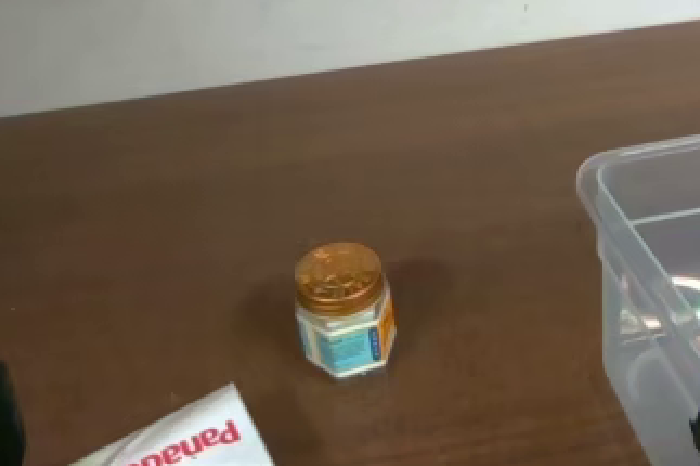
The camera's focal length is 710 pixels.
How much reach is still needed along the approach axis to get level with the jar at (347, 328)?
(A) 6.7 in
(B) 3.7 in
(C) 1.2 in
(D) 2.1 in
A

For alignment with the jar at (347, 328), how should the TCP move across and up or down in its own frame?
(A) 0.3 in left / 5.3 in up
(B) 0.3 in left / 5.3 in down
B

